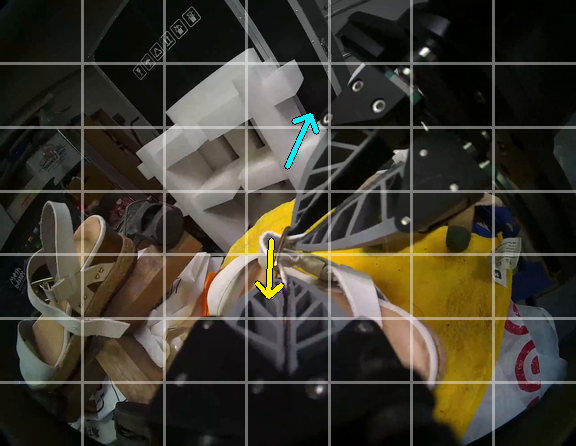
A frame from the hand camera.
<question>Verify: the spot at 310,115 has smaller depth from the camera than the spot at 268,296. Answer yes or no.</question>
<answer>no</answer>
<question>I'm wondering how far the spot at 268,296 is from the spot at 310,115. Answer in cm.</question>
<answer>Approximately 104.4 cm.</answer>
